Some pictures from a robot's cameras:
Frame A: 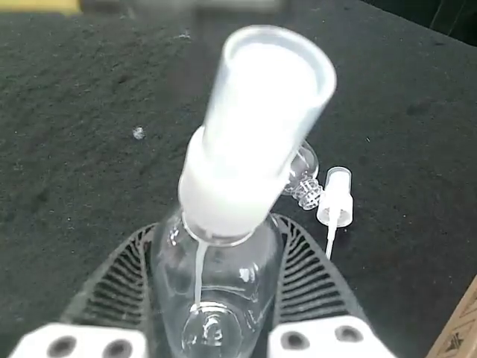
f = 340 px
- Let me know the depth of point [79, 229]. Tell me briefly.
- The z-distance from the camera to point [79, 229] is 23.7 centimetres.
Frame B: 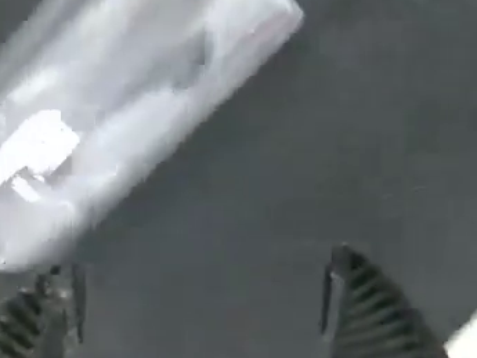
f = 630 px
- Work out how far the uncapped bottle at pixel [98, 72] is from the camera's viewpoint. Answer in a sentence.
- Relative to the camera, the uncapped bottle at pixel [98, 72] sits at a depth of 15.2 centimetres.
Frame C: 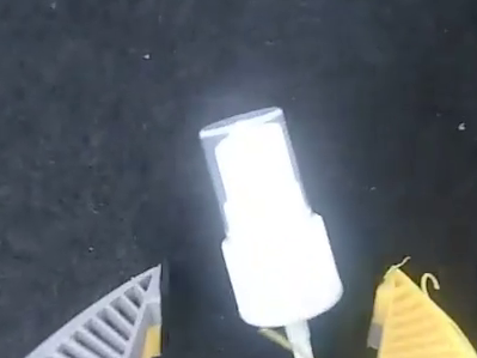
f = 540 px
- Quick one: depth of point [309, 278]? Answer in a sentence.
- From the viewpoint of this photo, point [309, 278] is 10.3 centimetres away.
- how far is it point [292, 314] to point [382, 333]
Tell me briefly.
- Straight-line distance, point [292, 314] to point [382, 333]: 1.9 centimetres.
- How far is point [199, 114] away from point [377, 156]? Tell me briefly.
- Between point [199, 114] and point [377, 156], the distance is 4.3 centimetres.
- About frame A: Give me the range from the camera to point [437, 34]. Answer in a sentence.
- Seen from the camera, point [437, 34] lies at a depth of 34.8 centimetres.
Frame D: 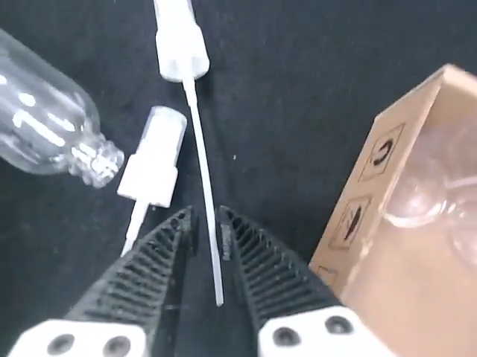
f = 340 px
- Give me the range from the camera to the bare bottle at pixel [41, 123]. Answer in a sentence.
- The bare bottle at pixel [41, 123] sits 13.2 centimetres from the camera.
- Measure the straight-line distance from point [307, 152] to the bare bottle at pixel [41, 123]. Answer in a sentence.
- Taking depth into account, point [307, 152] and the bare bottle at pixel [41, 123] are 11.6 centimetres apart.
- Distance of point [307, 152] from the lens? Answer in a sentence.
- From the viewpoint of this photo, point [307, 152] is 16.5 centimetres away.
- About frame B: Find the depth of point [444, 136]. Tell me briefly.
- Along the camera's viewing axis, point [444, 136] is 18.8 centimetres out.
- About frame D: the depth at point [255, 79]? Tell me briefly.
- The camera is separated from point [255, 79] by 16.9 centimetres.
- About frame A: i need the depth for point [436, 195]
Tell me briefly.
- In camera coordinates, point [436, 195] has a depth of 24.2 centimetres.
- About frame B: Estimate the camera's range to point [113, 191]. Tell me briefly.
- Point [113, 191] lies at roughly 16.9 centimetres from the camera.
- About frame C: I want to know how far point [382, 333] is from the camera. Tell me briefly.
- The distance between the lens and point [382, 333] is 10.6 centimetres.
